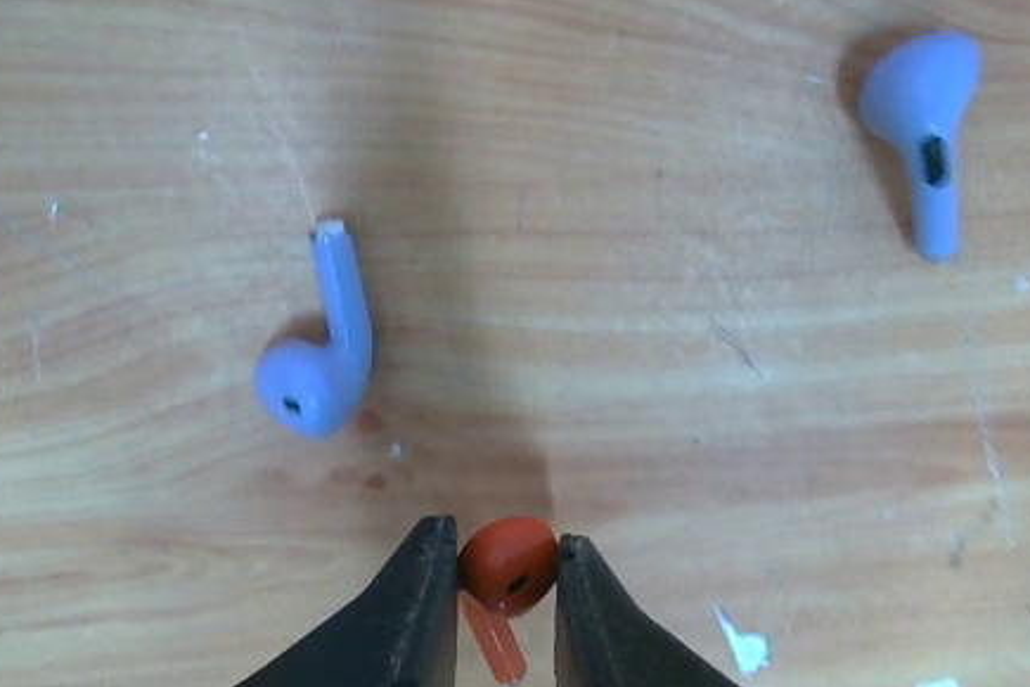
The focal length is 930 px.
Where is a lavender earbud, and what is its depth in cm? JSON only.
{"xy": [309, 382], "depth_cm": 14.0}
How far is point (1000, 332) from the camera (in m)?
0.15
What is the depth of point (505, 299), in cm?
14.5
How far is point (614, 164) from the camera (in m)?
0.14
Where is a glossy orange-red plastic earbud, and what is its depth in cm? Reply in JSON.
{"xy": [507, 564], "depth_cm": 13.9}
